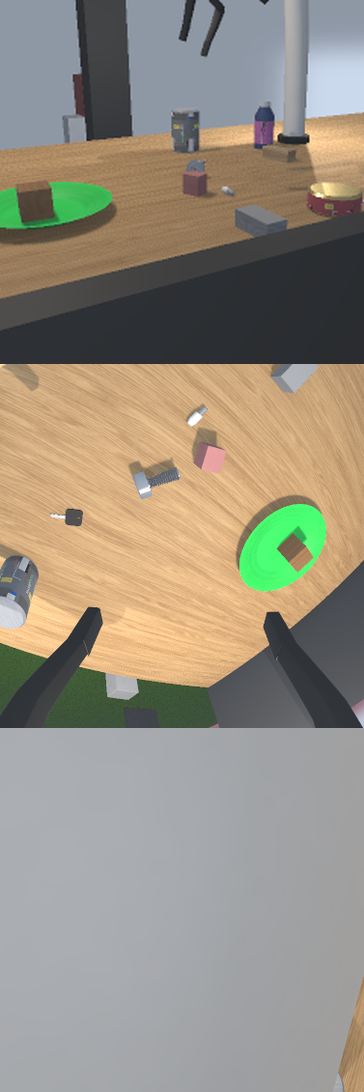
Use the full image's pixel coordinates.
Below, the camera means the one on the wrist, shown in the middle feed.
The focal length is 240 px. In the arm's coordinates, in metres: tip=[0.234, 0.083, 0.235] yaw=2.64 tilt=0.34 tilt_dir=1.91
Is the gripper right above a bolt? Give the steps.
Bolt: at (146, 483)
Where the gripper would land: (144, 490)
Error right in the image ~ 0.003 m
Error up in the image ~ 0.011 m
Image right, in the arm's axes = (cos(yaw), sin(yaw)) = (cos(2.64), sin(2.64)) = (-0.877, 0.481)
Image up, in the arm's axes = (-sin(yaw), cos(yaw)) = (-0.481, -0.877)
Move = error right * image right + error up * image up = 0.003 * (-0.877, 0.481) + 0.011 * (-0.481, -0.877) = (-0.008, -0.008) m
New position = tip + move = (0.234, 0.083) + (-0.008, -0.008) = (0.226, 0.075) m
Length of the move = sqrt((-0.008)**2 + (-0.008)**2) = 0.011 m
Lined up (within 0.02 m)? 0.011 < 0.02, so yes
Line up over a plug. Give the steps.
Plug: at (196, 416)
Where the gripper would land: (144, 490)
Error right in the image ~ 0.077 m
Error up in the image ~ 0.098 m
Image right, in the arm's axes = (cos(yaw), sin(yaw)) = (cos(2.64), sin(2.64)) = (-0.877, 0.481)
Image up, in the arm's axes = (-sin(yaw), cos(yaw)) = (-0.481, -0.877)
Move = error right * image right + error up * image up = 0.077 * (-0.877, 0.481) + 0.098 * (-0.481, -0.877) = (-0.115, -0.049) m
New position = tip + move = (0.234, 0.083) + (-0.115, -0.049) = (0.119, 0.034) m
Length of the move = sqrt((-0.115)**2 + (-0.049)**2) = 0.125 m
Lined up before the move (within 0.02 m)? 0.125 >= 0.02, so no
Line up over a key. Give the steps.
Key: at (70, 516)
Where the gripper would land: (144, 490)
Error right in the image ~ -0.116 m
Error up in the image ~ -0.038 m
Image right, in the arm's axes = (cos(yaw), sin(yaw)) = (cos(2.64), sin(2.64)) = (-0.877, 0.481)
Image up, in the arm's axes = (-sin(yaw), cos(yaw)) = (-0.481, -0.877)
Move = error right * image right + error up * image up = -0.116 * (-0.877, 0.481) + (-0.038) * (-0.481, -0.877) = (0.120, -0.022) m
New position = tip + move = (0.234, 0.083) + (0.120, -0.022) = (0.354, 0.061) m
Length of the move = sqrt(0.120**2 + (-0.022)**2) = 0.122 m
Lined up before the move (within 0.02 m)? 0.122 >= 0.02, so no
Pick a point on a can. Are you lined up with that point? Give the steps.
Can: at (11, 592)
Where the gripper would land: (144, 490)
Error right in the image ~ -0.217 m
Error up in the image ~ -0.095 m
Image right, in the arm's axes = (cos(yaw), sin(yaw)) = (cos(2.64), sin(2.64)) = (-0.877, 0.481)
Image up, in the arm's axes = (-sin(yaw), cos(yaw)) = (-0.481, -0.877)
Move = error right * image right + error up * image up = -0.217 * (-0.877, 0.481) + (-0.095) * (-0.481, -0.877) = (0.236, -0.021) m
New position = tip + move = (0.234, 0.083) + (0.236, -0.021) = (0.470, 0.062) m
Length of the move = sqrt(0.236**2 + (-0.021)**2) = 0.237 m
Lined up (within 0.02 m)? 0.237 >= 0.02, so no
